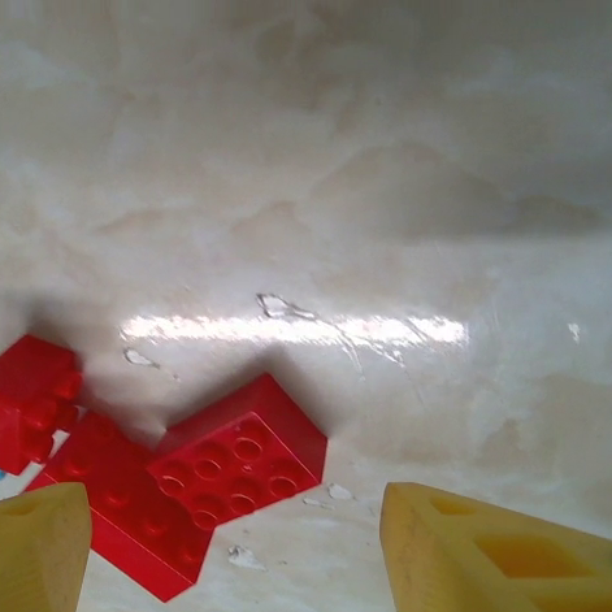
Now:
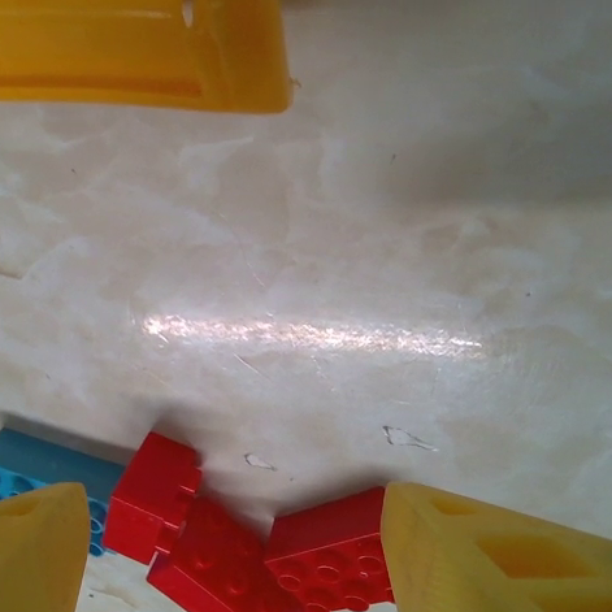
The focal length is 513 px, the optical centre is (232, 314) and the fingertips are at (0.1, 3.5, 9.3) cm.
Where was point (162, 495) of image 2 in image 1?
[24, 388]
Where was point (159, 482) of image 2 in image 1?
[23, 377]
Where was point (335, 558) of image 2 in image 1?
[215, 450]
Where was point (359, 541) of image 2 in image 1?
[237, 425]
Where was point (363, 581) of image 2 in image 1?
[249, 478]
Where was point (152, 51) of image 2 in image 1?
out of view
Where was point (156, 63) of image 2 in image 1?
out of view
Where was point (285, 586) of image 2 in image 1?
[167, 491]
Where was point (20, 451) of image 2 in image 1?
out of view
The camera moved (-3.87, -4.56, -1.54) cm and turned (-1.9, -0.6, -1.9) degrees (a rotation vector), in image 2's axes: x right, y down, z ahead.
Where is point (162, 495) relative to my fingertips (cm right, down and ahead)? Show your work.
Match in image 1: (24, 388)
Lens distortion: small
With the camera's turn undone = (24, 388) rotated by (1.9, 0.6, 1.9) degrees = (29, 364)
Parallax in x = 29 − 162 = -133 px
Pixels from centre = 29 − 232 = -203 px
Depth = (focal length × move right − pixels from centre × move ahead) ÷ parallax = (513 × (-3.87) − (-203) × (-1.54)) ÷ (-133) = (-1985.31 − 312.62) ÷ (-133) = -2297.93 ÷ (-133) = 17.3 cm
Right of the camera = (x − centre x) × depth ÷ focal length = (162 − 232) × 17.3 ÷ 513 = -2.4 cm
Down from the camera = (y − centre y) × depth ÷ focal length = (495 − 314) × 17.3 ÷ 513 = 6.1 cm
From the fingertips = (right, down, depth) − fingertips = (-2.4, 6.1, 17.3) − (0.1, 3.5, 9.3) = (-2.5, 2.6, 8.0) cm
Would the fingertips close on that exact spot? no
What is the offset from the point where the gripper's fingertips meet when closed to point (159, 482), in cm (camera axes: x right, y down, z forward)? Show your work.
Match in image 1: (23, 377)
Lens distortion: small
With the camera's turn undone = (23, 377) rotated by (1.9, 0.6, 1.9) degrees = (28, 353)
Parallax in x = 28 − 159 = -131 px
Pixels from centre = 28 − 232 = -204 px
Depth = (focal length × move right − pixels from centre × move ahead) ÷ parallax = (513 × (-3.87) − (-204) × (-1.54)) ÷ (-131) = (-1985.31 − 314.16) ÷ (-131) = -2299.47 ÷ (-131) = 17.6 cm
Right of the camera = (x − centre x) × depth ÷ focal length = (159 − 232) × 17.6 ÷ 513 = -2.5 cm
Down from the camera = (y − centre y) × depth ÷ focal length = (482 − 314) × 17.6 ÷ 513 = 5.8 cm
From the fingertips = (right, down, depth) − fingertips = (-2.5, 5.8, 17.6) − (0.1, 3.5, 9.3) = (-2.6, 2.3, 8.3) cm
Would the fingertips close on that exact spot? no
